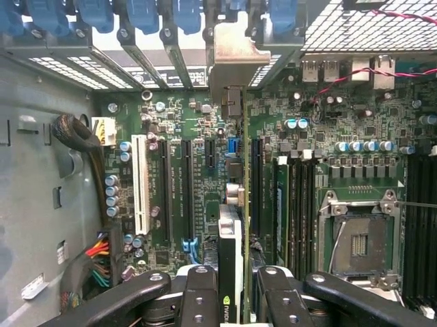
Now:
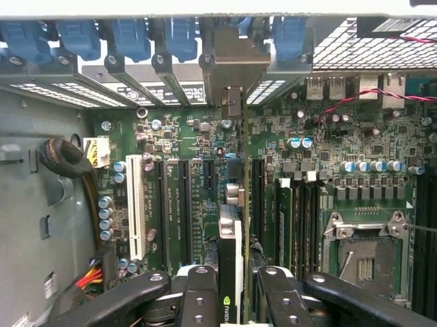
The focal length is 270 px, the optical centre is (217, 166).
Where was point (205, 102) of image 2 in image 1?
[207, 85]
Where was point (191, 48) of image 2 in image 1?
[195, 21]
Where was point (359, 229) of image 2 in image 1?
[353, 207]
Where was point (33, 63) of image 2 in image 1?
[52, 35]
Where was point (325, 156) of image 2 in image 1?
[320, 137]
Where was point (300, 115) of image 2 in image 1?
[297, 97]
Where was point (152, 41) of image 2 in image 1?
[160, 16]
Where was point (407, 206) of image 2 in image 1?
[399, 185]
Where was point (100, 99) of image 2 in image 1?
[109, 79]
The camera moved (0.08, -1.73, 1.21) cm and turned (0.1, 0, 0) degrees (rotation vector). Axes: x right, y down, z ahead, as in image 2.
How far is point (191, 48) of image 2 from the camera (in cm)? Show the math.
Same point in image 1: (195, 21)
Lens distortion: small
With the camera's turn undone = (195, 21) rotated by (-0.1, 0, 0) degrees = (195, 22)
Disparity in y = 22 - 48 = -26 px
Pixels from centre = 22 - 166 = -144 px
Depth = (focal length × move down - pixels from centre × move ahead) / disparity = (270 × (-1.73) - (-144) × 1.21) / (-26) = (-467.1 - (-174.24)) / (-26) = -292.86 / (-26) = 11.3 cm
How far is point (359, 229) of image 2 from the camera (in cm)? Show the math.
Same point in image 1: (353, 207)
Lens distortion: small
With the camera's turn undone = (353, 207) rotated by (-0.1, 0, 0) degrees = (353, 207)
Disparity in y = 207 - 229 = -22 px
Pixels from centre = 207 - 166 = 41 px
Depth = (focal length × move down - pixels from centre × move ahead) / disparity = (270 × (-1.73) - 41 × 1.21) / (-22) = (-467.1 - 49.61) / (-22) = -516.71 / (-22) = 23.5 cm
